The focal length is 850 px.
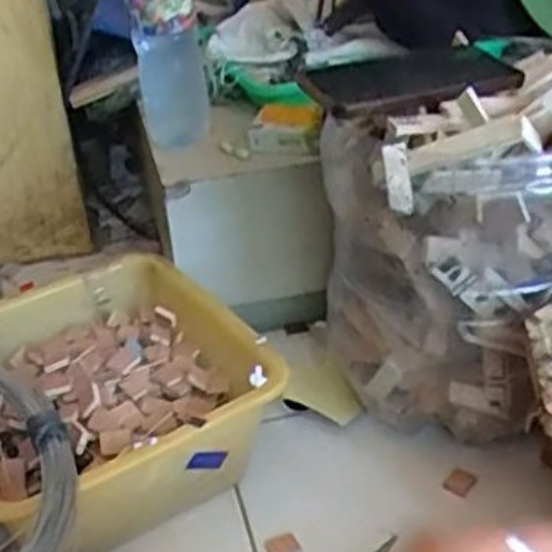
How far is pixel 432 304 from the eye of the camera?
69.4cm

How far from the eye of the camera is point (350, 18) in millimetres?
980

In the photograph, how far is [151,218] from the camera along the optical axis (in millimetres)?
1188

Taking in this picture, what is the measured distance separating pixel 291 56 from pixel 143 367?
42.2cm

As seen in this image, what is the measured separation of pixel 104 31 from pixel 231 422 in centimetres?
57.1

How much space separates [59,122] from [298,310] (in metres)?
0.379

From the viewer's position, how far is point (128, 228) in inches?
46.04

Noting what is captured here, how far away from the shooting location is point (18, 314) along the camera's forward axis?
799 millimetres

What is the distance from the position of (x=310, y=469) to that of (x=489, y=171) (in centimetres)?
30.0

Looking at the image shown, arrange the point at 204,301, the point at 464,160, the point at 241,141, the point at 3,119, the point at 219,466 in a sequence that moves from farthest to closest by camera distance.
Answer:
the point at 3,119, the point at 241,141, the point at 204,301, the point at 219,466, the point at 464,160

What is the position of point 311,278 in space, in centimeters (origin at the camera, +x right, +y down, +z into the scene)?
(3.8, 0.3, 90.7)

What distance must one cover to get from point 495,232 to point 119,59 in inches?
23.39

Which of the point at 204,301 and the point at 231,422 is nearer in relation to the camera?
the point at 231,422

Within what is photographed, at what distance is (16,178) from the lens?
39.84 inches

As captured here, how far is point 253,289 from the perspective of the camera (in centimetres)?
90.8

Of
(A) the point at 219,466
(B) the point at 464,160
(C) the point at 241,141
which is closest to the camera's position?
(B) the point at 464,160

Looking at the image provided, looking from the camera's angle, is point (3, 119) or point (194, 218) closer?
point (194, 218)

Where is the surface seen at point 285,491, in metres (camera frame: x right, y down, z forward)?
(0.008, 0.188, 0.731)

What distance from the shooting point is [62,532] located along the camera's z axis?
53.1 cm

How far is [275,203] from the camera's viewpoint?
84.8cm

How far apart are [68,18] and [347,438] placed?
2.449 feet

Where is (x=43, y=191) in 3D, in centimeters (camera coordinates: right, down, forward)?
(-29.1, -10.6, 104.7)

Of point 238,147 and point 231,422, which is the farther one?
point 238,147
